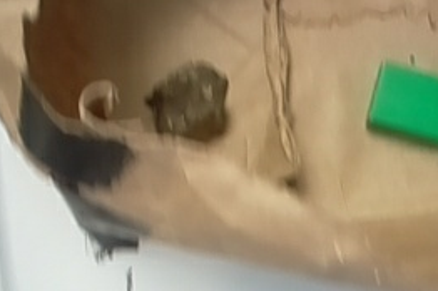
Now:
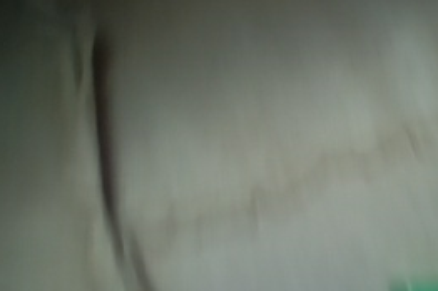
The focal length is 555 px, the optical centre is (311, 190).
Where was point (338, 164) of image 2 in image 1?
[371, 13]
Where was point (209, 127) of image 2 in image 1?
out of view
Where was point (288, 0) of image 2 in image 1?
out of view
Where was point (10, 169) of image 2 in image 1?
out of view
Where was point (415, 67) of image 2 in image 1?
out of view
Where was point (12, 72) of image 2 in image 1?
out of view
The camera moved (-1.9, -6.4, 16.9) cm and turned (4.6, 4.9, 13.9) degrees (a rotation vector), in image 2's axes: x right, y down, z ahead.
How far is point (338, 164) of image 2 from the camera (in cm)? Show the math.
Same point in image 1: (371, 13)
Lens distortion: small
With the camera's turn undone = (371, 13) rotated by (-4.6, -4.9, -13.9) degrees = (285, 58)
Disparity in y = 58 - 164 = -106 px
Pixels from centre = 58 - 190 = -132 px
Depth = (focal length · move down - pixels from centre · move ahead) / disparity = (555 · (-6.4) - (-132) · 16.9) / (-106) = (-3552 - (-2230.8)) / (-106) = -1321.2 / (-106) = 12.5 cm
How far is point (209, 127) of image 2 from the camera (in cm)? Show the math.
Same point in image 1: out of view, so can't triangulate
Depth ≈ 11.9 cm
